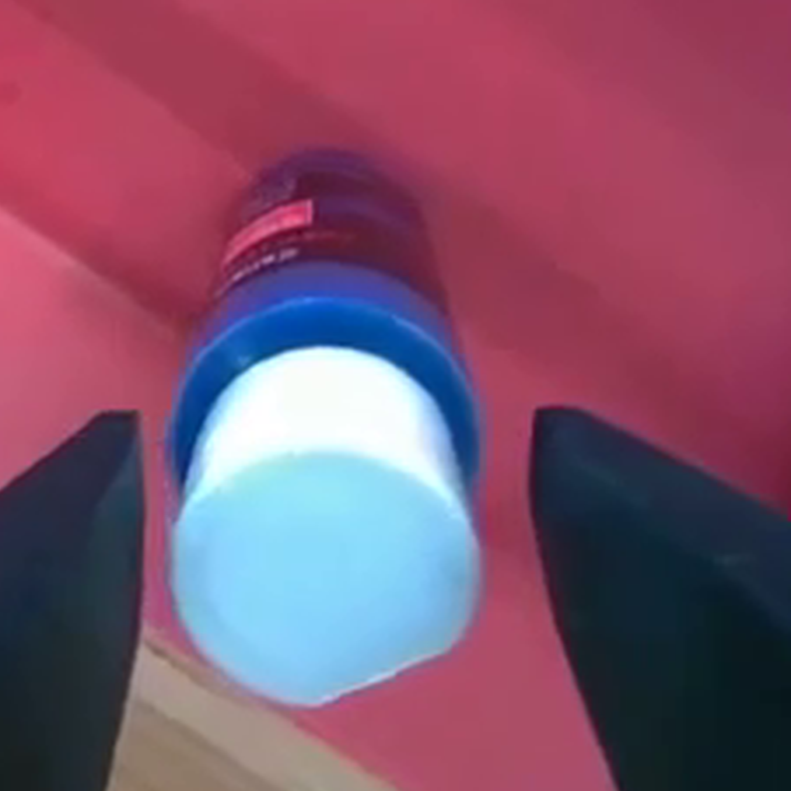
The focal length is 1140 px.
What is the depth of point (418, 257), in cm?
14.0
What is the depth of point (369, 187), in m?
0.165
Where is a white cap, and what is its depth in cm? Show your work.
Location: (316, 414)
Edge pixels: (266, 361), (362, 687)
Apparent span = √((362 − 266)² + (687 − 361)²) = 340 px
Physical span ≈ 3.0 cm
Depth = focal length × physical span ÷ apparent span = 1140 × 3.0 ÷ 340 = 10.1 cm
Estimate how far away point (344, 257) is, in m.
0.127
